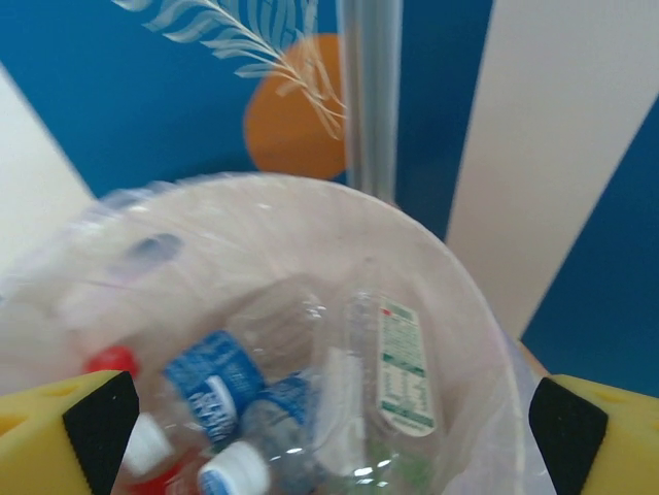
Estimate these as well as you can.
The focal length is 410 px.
The span of the blue label near (216, 375) from edge to edge is 1.7 inches.
In the depth comparison of the bottle near (271, 458) and the blue label near (216, 375), the closer one is the bottle.
